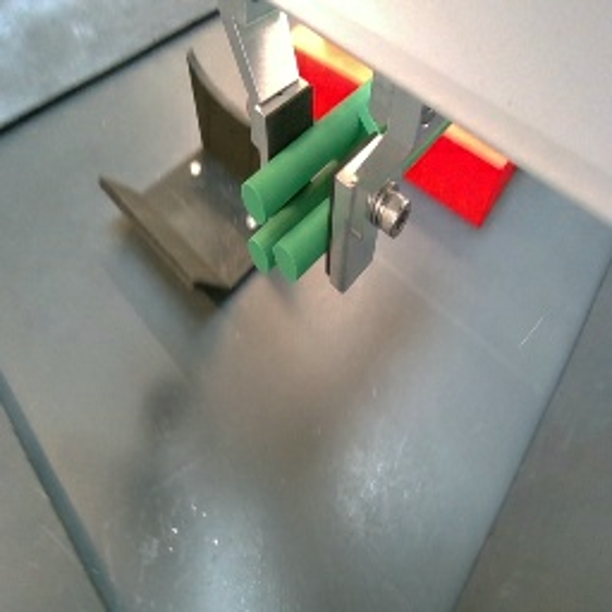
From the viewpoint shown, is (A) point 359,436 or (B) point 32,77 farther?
(B) point 32,77

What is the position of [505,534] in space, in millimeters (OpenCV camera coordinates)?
(111, 92, 198)

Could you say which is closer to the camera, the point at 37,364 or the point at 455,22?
the point at 455,22

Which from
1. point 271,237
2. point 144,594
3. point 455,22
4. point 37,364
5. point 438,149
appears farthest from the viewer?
point 438,149

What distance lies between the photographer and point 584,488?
0.189 metres

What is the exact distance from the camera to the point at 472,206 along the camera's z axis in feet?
1.029

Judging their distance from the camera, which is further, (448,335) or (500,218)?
(500,218)

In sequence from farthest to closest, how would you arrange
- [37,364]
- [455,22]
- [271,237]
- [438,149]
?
[438,149]
[37,364]
[271,237]
[455,22]

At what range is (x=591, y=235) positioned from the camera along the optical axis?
316 mm

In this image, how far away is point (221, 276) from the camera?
0.286m

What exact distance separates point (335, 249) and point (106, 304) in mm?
226

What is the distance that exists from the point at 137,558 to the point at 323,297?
0.175m

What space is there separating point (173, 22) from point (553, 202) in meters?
0.454

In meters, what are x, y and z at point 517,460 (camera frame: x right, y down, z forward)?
(0.136, 0.072, 0.230)

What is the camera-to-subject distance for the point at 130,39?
43.8 cm

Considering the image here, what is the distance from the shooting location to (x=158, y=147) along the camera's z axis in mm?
371

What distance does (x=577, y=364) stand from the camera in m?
0.246

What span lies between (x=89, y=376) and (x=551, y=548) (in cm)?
28.3

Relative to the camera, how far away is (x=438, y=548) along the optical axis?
0.681 feet

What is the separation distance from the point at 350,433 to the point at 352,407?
0.55 inches

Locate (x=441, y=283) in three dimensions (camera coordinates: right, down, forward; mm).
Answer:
(112, -13, 293)

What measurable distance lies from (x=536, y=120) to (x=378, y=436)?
7.87 inches

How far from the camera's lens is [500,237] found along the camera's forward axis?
315 millimetres
